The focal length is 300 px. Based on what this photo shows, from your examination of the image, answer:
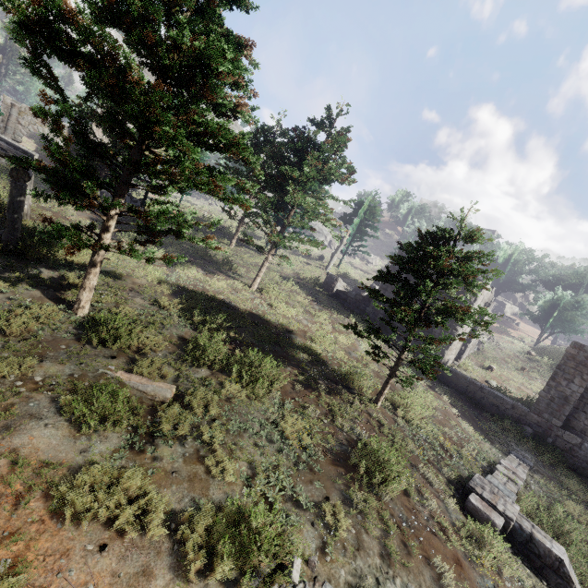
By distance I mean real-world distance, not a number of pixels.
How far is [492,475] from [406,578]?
6570mm

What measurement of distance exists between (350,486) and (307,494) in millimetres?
1225

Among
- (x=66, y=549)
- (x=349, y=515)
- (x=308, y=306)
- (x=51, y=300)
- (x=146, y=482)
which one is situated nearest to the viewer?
(x=66, y=549)

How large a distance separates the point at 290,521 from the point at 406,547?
273 cm

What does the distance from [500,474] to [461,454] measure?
1291 mm

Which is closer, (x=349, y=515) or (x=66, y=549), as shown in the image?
(x=66, y=549)

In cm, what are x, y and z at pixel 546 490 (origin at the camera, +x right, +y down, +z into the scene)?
(1011, 789, 1186)

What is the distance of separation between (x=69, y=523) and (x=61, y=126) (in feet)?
23.3

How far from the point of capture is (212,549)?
4.93 metres

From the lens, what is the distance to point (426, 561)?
6.34m

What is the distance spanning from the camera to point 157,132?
22.8 ft

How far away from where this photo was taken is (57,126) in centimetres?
612

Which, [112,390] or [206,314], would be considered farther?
[206,314]

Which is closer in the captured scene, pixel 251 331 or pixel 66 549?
pixel 66 549

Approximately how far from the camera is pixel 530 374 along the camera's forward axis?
26.6 metres

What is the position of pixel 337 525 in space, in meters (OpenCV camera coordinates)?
(0.92, 4.94, 6.28)

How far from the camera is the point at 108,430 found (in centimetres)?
584

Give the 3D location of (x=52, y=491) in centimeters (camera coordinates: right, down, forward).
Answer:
(-360, 294, 439)

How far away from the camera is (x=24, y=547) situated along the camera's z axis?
382 centimetres

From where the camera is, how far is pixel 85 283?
8.78 meters

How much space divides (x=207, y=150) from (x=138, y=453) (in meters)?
7.27

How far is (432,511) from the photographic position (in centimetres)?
771

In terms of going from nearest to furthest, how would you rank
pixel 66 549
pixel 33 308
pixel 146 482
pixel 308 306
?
pixel 66 549
pixel 146 482
pixel 33 308
pixel 308 306
